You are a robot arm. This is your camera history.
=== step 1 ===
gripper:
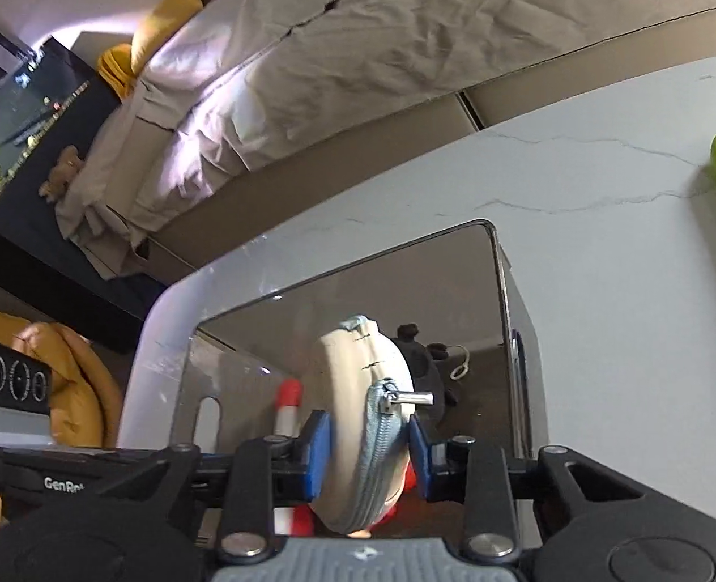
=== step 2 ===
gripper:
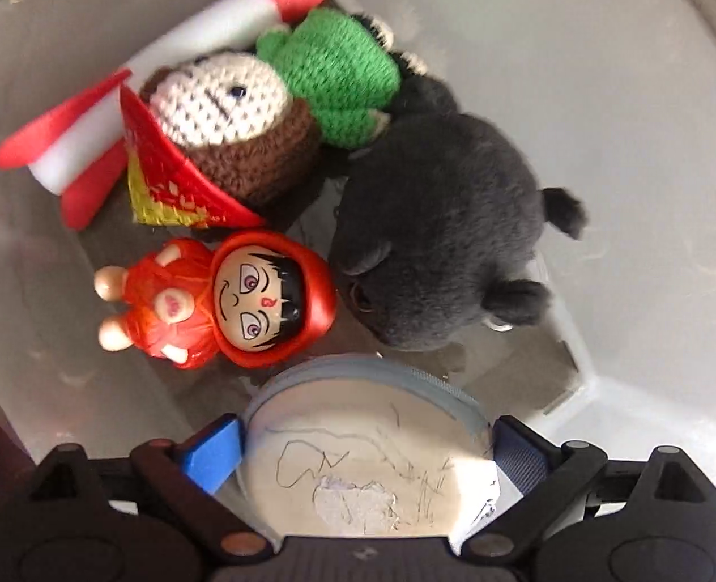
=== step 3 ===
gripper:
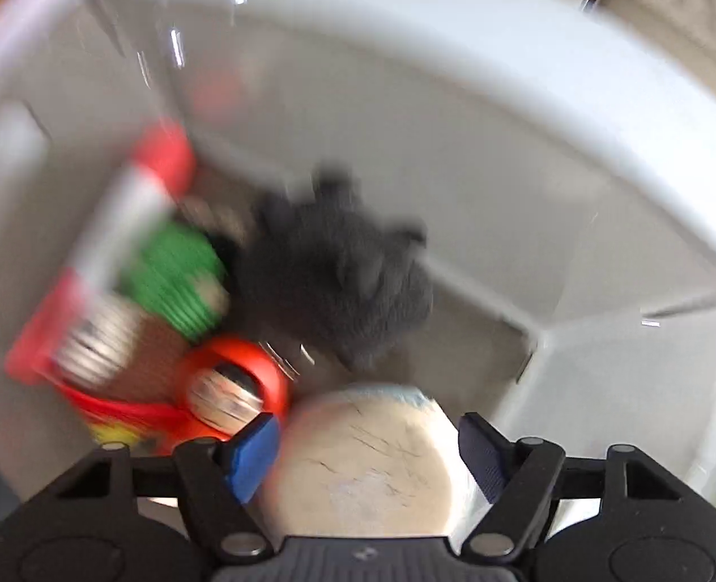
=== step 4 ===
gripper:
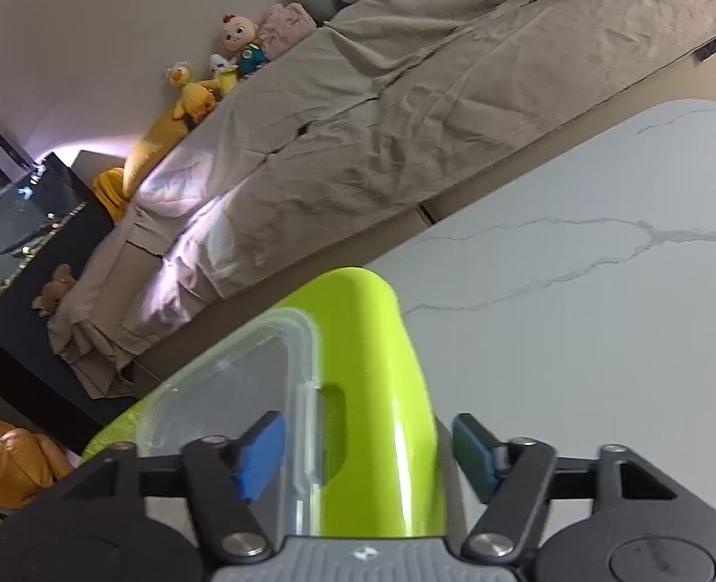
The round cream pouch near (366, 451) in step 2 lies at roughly 10.0 cm from the camera.
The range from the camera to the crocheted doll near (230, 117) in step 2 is 11.7 cm.
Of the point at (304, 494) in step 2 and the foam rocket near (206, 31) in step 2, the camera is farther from the foam rocket near (206, 31) in step 2.
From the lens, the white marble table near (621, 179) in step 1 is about 35.8 cm away.
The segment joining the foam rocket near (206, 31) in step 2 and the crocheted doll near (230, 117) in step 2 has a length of 6.6 cm.
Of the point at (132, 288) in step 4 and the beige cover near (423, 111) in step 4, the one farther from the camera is the point at (132, 288) in step 4.
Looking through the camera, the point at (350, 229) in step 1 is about 55.9 cm away.
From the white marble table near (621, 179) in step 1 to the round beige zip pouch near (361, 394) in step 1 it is 38.1 cm.
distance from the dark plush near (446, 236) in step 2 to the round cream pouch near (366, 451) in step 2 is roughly 6.2 cm
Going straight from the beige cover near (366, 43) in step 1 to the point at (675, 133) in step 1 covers 70.5 cm.
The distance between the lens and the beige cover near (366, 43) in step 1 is 83.5 cm.
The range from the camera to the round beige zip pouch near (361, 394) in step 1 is 12.8 cm.
